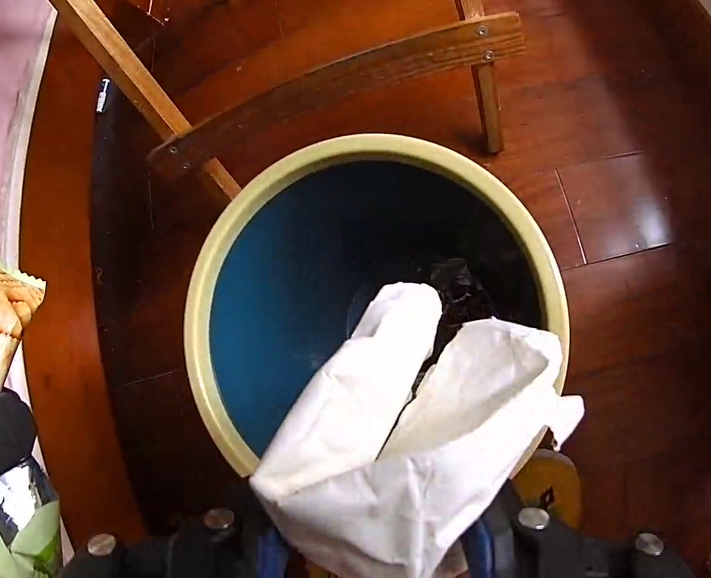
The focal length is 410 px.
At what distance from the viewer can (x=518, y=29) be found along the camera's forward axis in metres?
0.29

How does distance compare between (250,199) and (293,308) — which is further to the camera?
(293,308)

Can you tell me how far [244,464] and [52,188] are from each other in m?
0.42

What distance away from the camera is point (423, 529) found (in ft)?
0.21

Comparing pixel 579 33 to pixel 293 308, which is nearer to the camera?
pixel 293 308

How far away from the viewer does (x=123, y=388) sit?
0.60 m

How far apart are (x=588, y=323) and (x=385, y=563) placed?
1.362 feet

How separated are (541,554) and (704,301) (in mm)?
476

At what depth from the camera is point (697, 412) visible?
337 millimetres

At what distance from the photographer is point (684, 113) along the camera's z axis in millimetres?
363

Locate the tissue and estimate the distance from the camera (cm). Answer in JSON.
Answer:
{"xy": [407, 443], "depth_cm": 8.0}

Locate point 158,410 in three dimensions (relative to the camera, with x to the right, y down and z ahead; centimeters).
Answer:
(-31.6, 18.5, 57.1)

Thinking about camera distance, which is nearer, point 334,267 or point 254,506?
point 254,506

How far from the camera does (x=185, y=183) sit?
0.59 metres

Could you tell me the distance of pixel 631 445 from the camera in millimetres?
363

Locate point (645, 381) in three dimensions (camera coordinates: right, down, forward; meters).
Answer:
(0.328, 0.096, 0.366)

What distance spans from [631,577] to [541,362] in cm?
5.3

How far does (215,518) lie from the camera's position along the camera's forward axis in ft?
0.24
